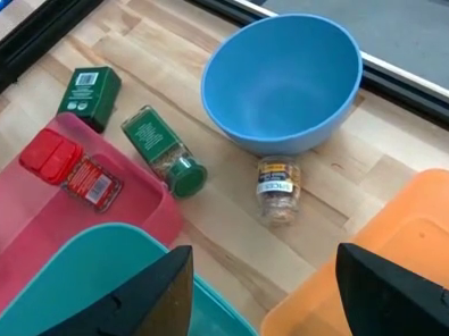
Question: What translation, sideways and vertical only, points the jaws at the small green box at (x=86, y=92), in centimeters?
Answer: left 20.1, up 2.3

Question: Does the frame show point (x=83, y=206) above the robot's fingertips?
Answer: yes

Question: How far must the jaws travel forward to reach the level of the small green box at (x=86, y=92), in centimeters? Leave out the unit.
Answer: 38.4

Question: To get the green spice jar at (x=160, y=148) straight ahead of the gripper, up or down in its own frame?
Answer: down

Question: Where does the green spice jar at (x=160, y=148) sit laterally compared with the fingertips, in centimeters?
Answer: left 9.1

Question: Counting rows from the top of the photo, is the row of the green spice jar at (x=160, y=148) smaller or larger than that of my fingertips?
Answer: smaller

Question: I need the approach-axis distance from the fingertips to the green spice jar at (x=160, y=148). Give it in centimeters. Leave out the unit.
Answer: 27.8

